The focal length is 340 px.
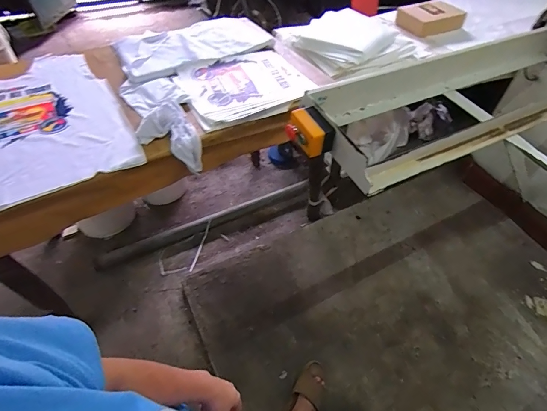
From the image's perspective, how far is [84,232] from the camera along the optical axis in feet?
5.562

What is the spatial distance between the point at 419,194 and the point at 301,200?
59.9cm

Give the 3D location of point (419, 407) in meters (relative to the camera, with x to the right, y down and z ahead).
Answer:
(0.507, 0.698, 1.156)

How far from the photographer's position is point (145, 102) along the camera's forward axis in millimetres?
1123

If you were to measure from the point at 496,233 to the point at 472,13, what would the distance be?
1.189 meters

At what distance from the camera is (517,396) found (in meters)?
1.161

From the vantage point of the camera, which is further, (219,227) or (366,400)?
(219,227)

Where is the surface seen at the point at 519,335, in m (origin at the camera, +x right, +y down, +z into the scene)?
(0.978, 0.516, 1.292)

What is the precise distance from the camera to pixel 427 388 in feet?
3.900

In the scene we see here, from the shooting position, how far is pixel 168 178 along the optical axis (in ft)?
3.414

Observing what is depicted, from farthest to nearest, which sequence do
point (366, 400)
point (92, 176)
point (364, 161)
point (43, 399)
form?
point (366, 400), point (92, 176), point (364, 161), point (43, 399)

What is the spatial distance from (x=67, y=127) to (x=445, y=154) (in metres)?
1.079

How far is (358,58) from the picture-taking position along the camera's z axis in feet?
4.066

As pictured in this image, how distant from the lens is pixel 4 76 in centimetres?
121.9

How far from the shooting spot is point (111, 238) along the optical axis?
5.663ft

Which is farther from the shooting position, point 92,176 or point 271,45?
point 271,45

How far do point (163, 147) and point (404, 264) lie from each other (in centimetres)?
112.3

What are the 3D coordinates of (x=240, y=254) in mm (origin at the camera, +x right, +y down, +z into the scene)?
(-145, 217, 1547)

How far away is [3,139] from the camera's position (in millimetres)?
1013

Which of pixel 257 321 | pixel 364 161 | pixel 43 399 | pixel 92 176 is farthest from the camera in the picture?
pixel 257 321

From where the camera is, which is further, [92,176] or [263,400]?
[263,400]

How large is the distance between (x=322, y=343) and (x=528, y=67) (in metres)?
1.356

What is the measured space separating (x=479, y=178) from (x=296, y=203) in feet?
3.147
